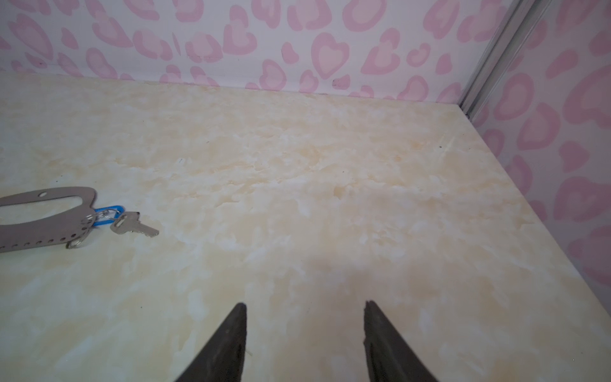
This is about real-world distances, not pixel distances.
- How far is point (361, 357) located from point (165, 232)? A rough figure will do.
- roughly 22 centimetres
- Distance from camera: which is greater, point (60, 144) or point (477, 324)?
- point (60, 144)
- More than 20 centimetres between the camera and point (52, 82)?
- yes
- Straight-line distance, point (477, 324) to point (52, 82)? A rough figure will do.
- roughly 77 centimetres
